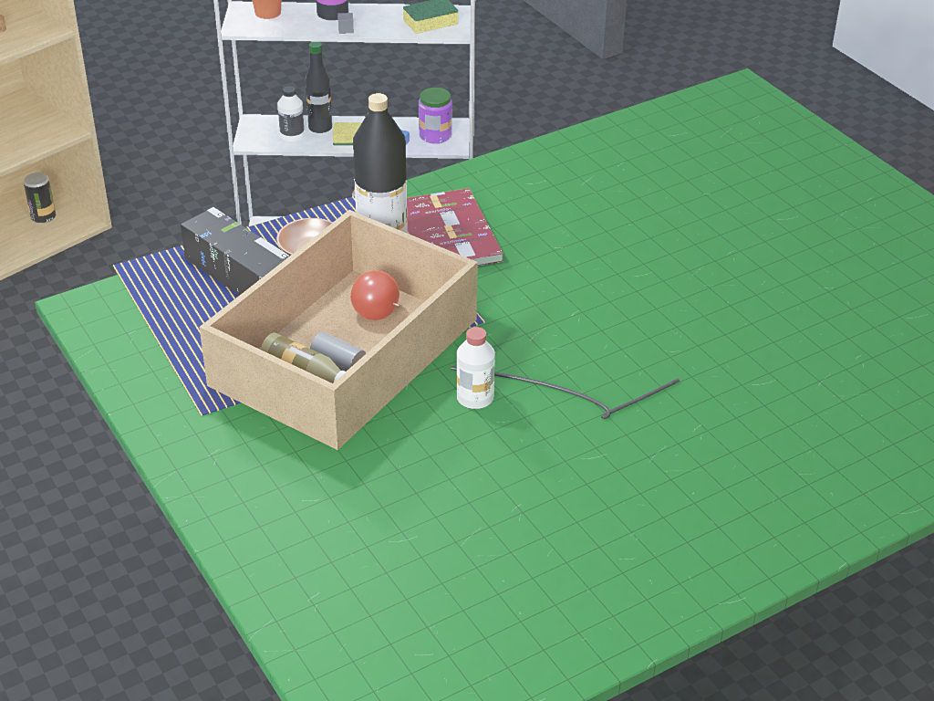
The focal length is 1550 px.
In this photo, of the box near (228,250) and the surface at (792,653), the more distant one is the surface at (792,653).
Straight-line distance, the bottle near (301,357) to the box near (228,250): 0.9 feet.
The distance from the surface at (371,368) to the book near (453,224) is 1.7 feet.
The estimated distance from the surface at (873,521) to the surface at (213,220) is 4.0 feet.
Between the surface at (280,208) and the surface at (285,403), the distance is 6.2 feet.
The range from the camera to the book near (453,224) is 9.1 feet.
The range from the camera to the bottle near (301,357) is 8.0 feet.
Given the surface at (280,208) and the surface at (352,278), the farther one from the lens is the surface at (280,208).
